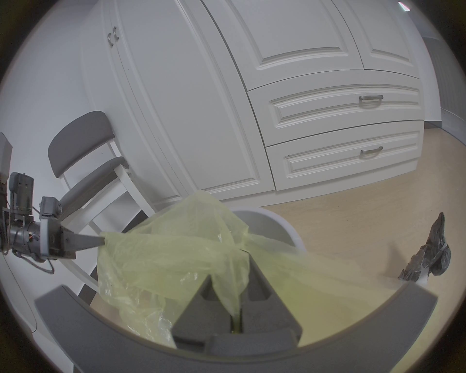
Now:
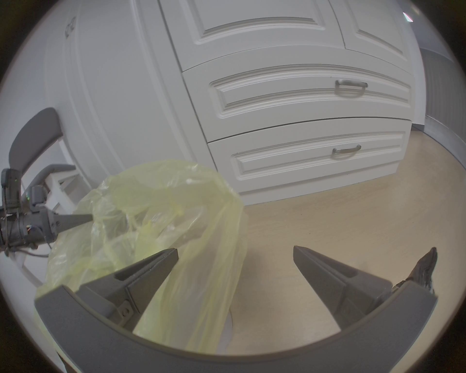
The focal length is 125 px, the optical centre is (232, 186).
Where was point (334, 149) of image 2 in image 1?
[361, 151]
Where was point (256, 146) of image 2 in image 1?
[302, 149]
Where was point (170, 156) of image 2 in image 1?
[231, 158]
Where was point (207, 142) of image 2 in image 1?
[265, 146]
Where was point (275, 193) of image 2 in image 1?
[315, 190]
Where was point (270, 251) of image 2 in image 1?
[316, 236]
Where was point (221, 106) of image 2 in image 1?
[278, 119]
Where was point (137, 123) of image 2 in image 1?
[204, 130]
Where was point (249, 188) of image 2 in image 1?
[295, 185]
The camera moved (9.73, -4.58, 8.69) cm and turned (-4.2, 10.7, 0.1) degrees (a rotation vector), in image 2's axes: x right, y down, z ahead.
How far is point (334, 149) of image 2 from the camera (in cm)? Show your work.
In image 1: (361, 151)
Lens distortion: too large to triangulate
Estimated depth ≈ 29.3 cm
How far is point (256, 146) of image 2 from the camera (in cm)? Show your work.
In image 1: (302, 149)
Lens distortion: too large to triangulate
Estimated depth ≈ 31.3 cm
